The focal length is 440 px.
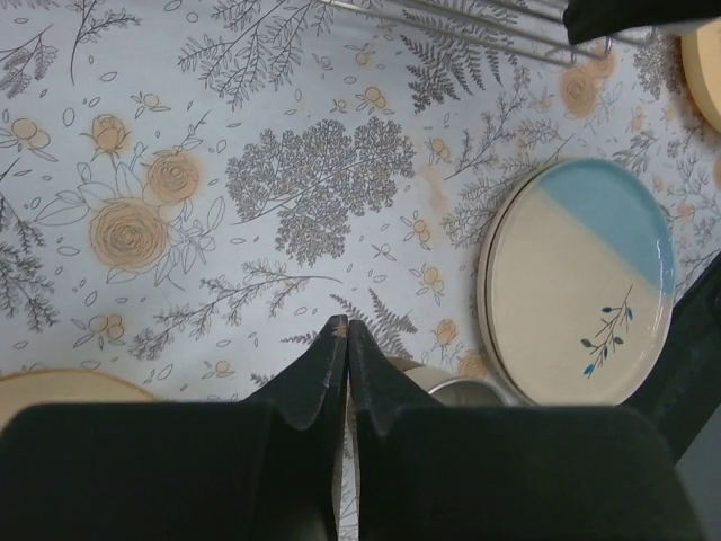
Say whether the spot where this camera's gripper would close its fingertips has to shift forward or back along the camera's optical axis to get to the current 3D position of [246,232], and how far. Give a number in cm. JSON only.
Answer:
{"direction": "forward", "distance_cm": 12.1}

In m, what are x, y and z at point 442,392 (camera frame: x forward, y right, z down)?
(0.237, 0.049, 0.063)

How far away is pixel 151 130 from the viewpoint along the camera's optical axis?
0.812ft

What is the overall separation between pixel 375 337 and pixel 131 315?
154 millimetres

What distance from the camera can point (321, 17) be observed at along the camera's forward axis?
0.929 feet

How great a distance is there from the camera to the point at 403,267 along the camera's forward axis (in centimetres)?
31.3

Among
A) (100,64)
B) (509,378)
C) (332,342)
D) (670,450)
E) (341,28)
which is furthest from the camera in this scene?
(670,450)

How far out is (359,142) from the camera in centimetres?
29.7

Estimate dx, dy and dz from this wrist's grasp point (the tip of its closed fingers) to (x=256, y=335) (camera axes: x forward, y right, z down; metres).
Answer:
(0.125, -0.058, 0.020)

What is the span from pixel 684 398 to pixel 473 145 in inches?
13.84

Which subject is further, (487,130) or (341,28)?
(487,130)

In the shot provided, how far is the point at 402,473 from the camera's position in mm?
35

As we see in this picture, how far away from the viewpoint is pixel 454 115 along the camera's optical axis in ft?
1.07

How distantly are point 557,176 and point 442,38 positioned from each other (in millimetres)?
136

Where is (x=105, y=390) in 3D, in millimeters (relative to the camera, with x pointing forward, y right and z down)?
(222, -125, 59)

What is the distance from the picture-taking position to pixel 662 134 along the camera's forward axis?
0.42 metres

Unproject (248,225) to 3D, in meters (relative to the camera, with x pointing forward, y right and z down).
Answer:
(0.270, -0.063, -0.030)

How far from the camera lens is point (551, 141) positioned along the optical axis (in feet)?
1.19

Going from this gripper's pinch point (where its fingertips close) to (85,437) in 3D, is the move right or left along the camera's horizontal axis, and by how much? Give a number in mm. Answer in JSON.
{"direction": "left", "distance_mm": 18}

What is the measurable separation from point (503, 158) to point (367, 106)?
0.389 ft

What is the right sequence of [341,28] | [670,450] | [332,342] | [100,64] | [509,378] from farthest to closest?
[670,450], [509,378], [341,28], [100,64], [332,342]

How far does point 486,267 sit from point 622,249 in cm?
14.5

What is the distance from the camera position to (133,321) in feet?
0.81

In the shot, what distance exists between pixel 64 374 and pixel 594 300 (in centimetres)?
37.4

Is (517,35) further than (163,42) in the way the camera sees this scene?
Yes

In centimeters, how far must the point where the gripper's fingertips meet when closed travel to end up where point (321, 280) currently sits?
14.2

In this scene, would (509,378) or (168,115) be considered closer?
(168,115)
